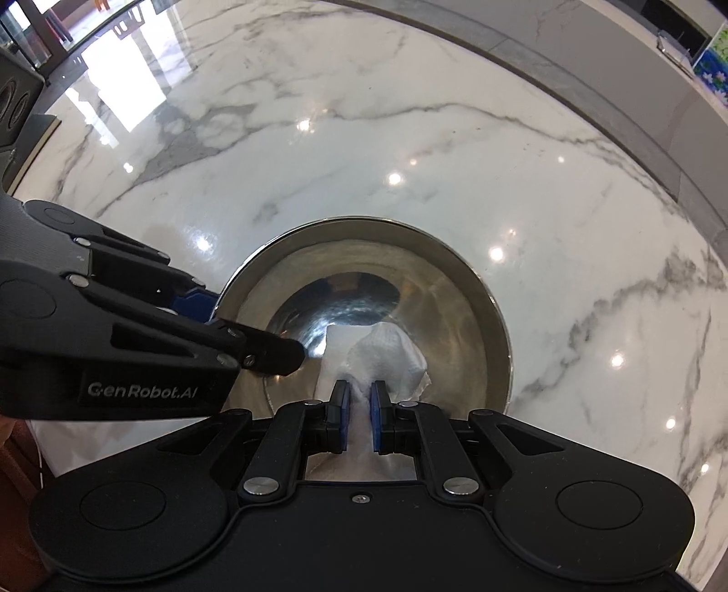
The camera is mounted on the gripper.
Input: How far into the scene is the white cloth at (386, 349), counting from the camera?
Output: 0.145 meters, roughly.
Input: What's the distance from my viewpoint to pixel (568, 102)?
Output: Depth: 0.795 meters.
Input: Pixel (422, 133) and pixel (136, 278): which of them is farther from the lens?
Output: The farther one is pixel (422, 133).
Input: From the camera, how far is pixel (343, 357)?
Output: It's roughly 0.152 meters from the lens.
Input: The white cloth at (386, 349) from pixel (422, 133), distance?
Output: It's about 0.188 meters.
Input: Of pixel (195, 334) and pixel (285, 23), which has the smaller depth?
Output: I'd say pixel (195, 334).
